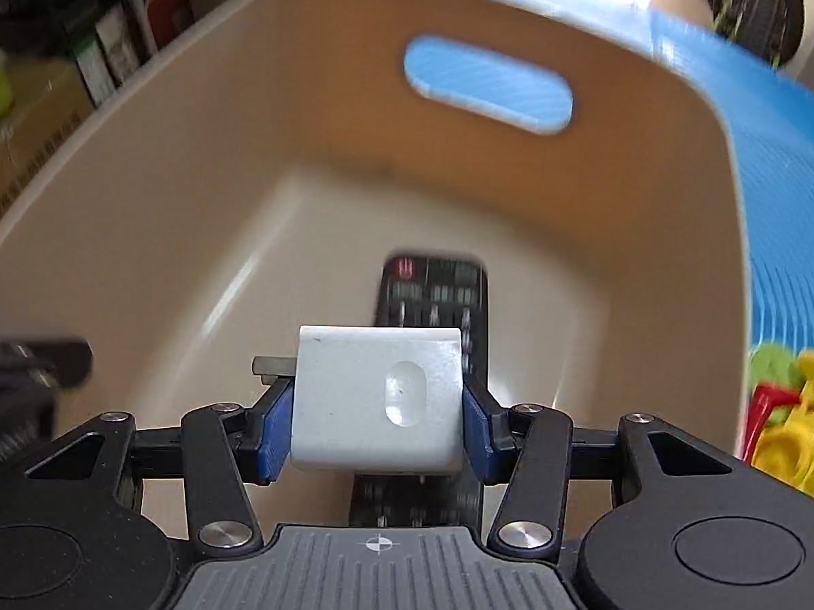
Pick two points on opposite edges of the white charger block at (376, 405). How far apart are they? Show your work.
Physical size ≈ 3.7 cm
Endpoints: (376, 473), (378, 327)
Apparent size = sqrt((378 - 376)^2 + (473 - 327)^2) = 146 px
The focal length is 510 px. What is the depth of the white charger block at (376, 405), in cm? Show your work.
Distance = focal length * physical size / apparent size = 510 * 3.7 / 146 = 12.9 cm
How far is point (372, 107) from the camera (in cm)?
24.6
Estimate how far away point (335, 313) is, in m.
0.24
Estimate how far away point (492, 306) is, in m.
0.24
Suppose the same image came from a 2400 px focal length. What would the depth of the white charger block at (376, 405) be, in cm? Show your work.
Distance = focal length * physical size / apparent size = 2400 * 3.7 / 146 = 60.8 cm
